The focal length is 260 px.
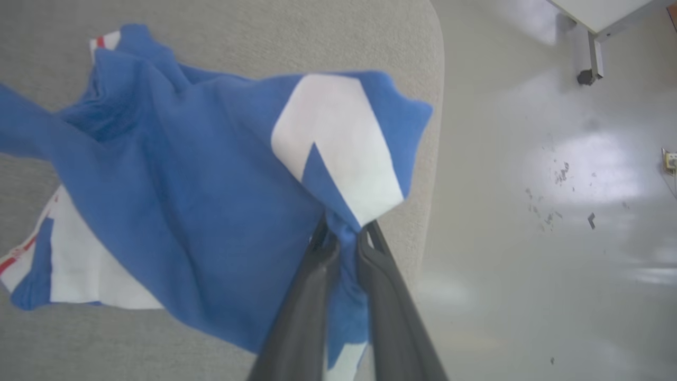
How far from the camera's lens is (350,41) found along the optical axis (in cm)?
24.8

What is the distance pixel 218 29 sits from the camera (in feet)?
0.662

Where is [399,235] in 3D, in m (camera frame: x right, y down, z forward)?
(0.056, 0.042, 0.242)

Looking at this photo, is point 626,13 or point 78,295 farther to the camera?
point 626,13

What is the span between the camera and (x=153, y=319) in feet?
0.563

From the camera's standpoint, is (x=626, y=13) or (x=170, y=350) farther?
(x=626, y=13)

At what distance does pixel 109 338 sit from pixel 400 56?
33.5 cm

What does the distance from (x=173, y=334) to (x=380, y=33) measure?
31.5 centimetres

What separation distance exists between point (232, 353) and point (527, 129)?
84.3cm

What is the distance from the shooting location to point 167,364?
172 mm

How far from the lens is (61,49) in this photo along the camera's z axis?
163 millimetres

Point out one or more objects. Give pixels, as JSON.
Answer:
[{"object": "garment", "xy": [184, 185]}, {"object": "shiny floor", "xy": [529, 212]}]

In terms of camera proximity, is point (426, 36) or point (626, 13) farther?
point (626, 13)

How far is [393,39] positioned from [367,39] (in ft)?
0.111

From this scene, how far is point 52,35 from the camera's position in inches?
6.37

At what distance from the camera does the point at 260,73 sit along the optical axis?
20.9 cm

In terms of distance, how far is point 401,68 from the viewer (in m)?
0.270

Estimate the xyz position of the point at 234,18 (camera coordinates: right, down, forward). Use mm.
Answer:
(-85, -139, 208)
